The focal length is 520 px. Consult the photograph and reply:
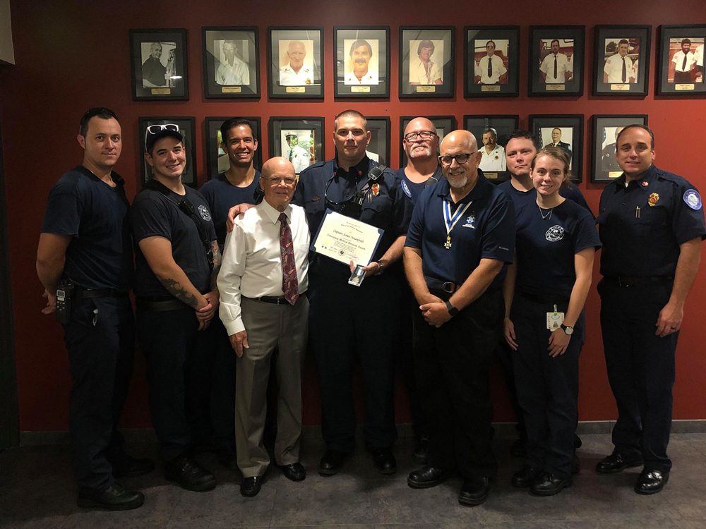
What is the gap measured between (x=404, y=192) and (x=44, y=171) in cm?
244

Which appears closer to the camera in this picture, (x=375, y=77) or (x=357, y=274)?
(x=357, y=274)

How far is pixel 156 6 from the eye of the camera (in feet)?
11.2

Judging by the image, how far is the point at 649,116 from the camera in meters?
3.55

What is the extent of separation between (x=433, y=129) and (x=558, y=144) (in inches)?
39.3

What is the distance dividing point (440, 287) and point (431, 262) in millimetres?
145

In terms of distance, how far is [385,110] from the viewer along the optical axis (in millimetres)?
3520

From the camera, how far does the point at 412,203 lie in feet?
10.1

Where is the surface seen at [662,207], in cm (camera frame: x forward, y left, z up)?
(287, -173, 32)

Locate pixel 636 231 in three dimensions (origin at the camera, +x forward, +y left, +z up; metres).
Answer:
(2.91, -1.60, 0.19)

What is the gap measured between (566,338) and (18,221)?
3.57 metres

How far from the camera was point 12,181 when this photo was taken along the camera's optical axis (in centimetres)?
348

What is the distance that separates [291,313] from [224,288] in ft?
1.32

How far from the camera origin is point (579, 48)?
347cm

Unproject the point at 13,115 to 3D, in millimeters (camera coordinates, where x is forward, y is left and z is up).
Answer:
(3434, 2261, 995)

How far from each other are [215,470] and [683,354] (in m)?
3.34

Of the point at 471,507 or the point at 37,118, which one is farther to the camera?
the point at 37,118

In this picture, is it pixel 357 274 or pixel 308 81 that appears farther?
pixel 308 81

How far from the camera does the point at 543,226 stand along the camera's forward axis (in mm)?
2797

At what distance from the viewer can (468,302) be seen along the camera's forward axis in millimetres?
2662

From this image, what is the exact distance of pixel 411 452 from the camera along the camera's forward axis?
3.45 m
